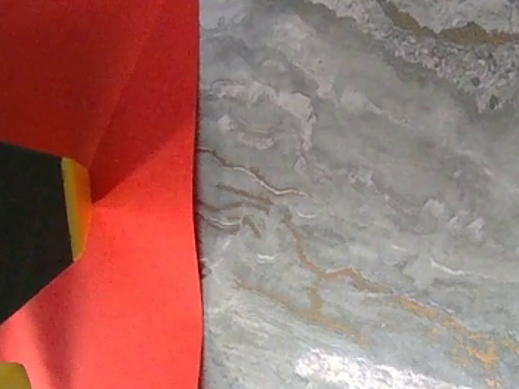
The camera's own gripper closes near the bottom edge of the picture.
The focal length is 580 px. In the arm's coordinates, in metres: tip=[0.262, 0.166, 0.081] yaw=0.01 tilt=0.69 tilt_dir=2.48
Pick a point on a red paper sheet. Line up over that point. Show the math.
Red paper sheet: pixel (71, 64)
Going straight down, the gripper lands at: (458, 296)
Offset right in the picture ≈ -0.152 m
Offset up in the picture ≈ 0.074 m
Picture right, in the arm's axes = (cos(yaw), sin(yaw)) = (cos(0.01), sin(0.01)) = (1.000, 0.010)
Picture up, in the arm's axes = (-sin(yaw), cos(yaw)) = (-0.010, 1.000)
Move = offset right × picture right + offset up × picture up = -0.152 × (1.000, 0.010) + 0.074 × (-0.010, 1.000) = (-0.153, 0.072) m
New position = tip + move = (0.262, 0.166) + (-0.153, 0.072) = (0.109, 0.238) m
Distance to move = √((-0.153)² + 0.072²) = 0.169 m
Lined up to begin with (within 0.02 m)? 0.169 ≥ 0.02, so no
